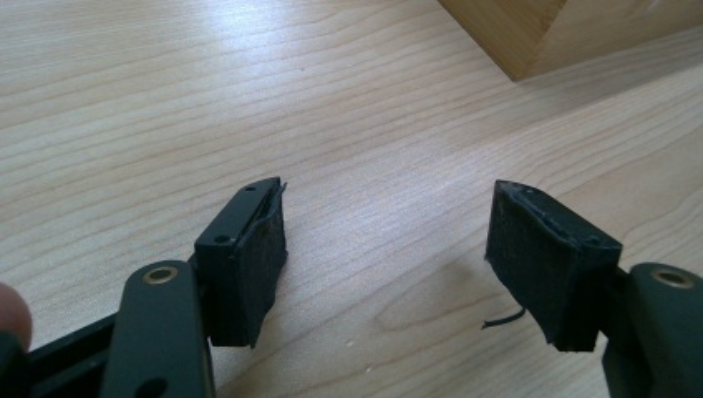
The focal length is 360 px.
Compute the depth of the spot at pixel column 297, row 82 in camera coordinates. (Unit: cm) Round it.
Its depth is about 14 centimetres.
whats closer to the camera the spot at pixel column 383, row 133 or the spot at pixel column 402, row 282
Should be the spot at pixel column 402, row 282.
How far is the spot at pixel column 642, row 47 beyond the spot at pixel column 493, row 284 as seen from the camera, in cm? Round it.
7 centimetres behind.
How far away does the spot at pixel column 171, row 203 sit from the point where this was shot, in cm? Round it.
Close to 11 centimetres.
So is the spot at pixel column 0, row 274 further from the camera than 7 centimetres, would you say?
yep
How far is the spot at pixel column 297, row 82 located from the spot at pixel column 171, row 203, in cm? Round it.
roughly 7 centimetres
